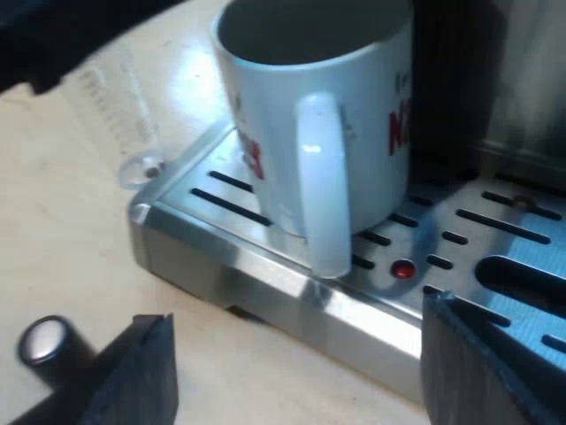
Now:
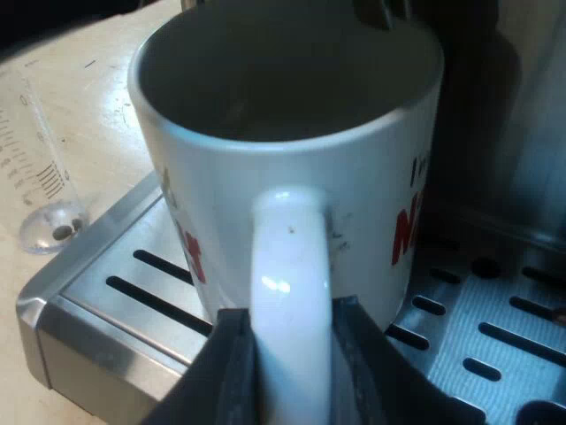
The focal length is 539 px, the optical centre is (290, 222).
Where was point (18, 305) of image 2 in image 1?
[127, 211]
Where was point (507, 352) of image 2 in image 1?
[474, 227]
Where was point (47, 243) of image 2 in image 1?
[140, 181]
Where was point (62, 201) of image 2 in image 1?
[149, 150]
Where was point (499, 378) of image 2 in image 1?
[466, 242]
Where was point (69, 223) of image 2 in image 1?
[156, 166]
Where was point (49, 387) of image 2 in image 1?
[150, 270]
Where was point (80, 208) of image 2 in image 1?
[162, 156]
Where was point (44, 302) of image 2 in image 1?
[148, 206]
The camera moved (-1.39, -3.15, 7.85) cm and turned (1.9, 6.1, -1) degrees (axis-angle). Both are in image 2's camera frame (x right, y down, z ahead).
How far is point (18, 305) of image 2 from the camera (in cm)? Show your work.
Same point in image 1: (127, 211)
Lens distortion: small
Without the rotation = (127, 211) rotated by (-1.9, -6.1, 1) degrees = (62, 225)
Parallax in y = 225 - 305 = -80 px
Pixels from centre = 225 - 222 = 3 px
Depth = (focal length × move down - pixels from centre × move ahead) / parallax = (539 × (-3.15) - 3 × 7.85) / (-80) = (-1697.85 - 23.55) / (-80) = -1721.4 / (-80) = 21.5 cm
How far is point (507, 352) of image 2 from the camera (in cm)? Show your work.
Same point in image 1: (474, 227)
Lens distortion: small
Without the rotation = (474, 227) rotated by (-1.9, -6.1, 1) degrees = (412, 247)
Parallax in y = 247 - 352 = -105 px
Pixels from centre = 247 - 222 = 25 px
Depth = (focal length × move down - pixels from centre × move ahead) / parallax = (539 × (-3.15) - 25 × 7.85) / (-105) = (-1697.85 - 196.25) / (-105) = -1894.1 / (-105) = 18.0 cm
